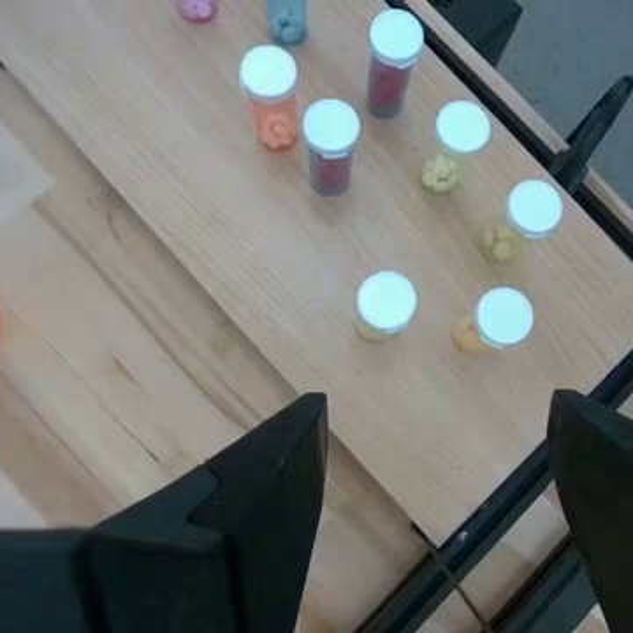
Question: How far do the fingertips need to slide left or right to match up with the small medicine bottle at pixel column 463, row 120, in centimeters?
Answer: right: 2.5

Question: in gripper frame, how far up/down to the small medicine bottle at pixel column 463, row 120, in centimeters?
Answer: up: 5.0

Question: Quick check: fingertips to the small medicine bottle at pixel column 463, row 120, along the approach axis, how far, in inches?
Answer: 7.7

